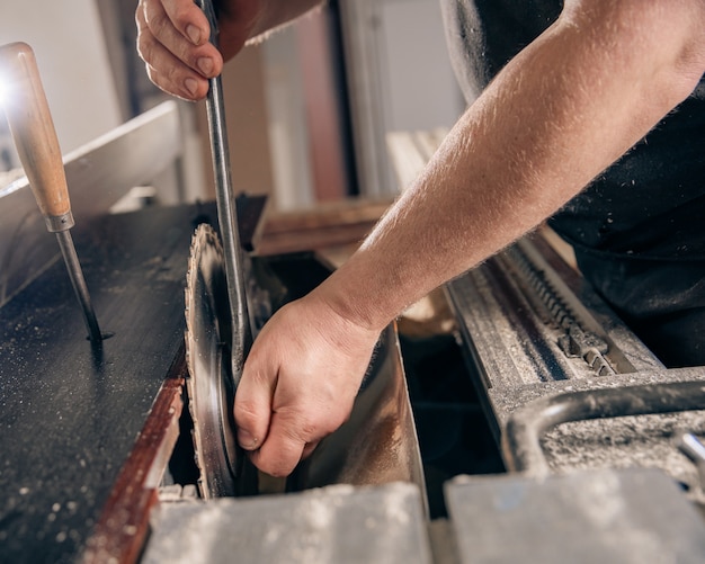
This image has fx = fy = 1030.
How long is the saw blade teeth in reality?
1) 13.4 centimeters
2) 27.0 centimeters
2
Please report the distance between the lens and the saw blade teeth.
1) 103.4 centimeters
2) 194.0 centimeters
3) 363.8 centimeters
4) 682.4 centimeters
1
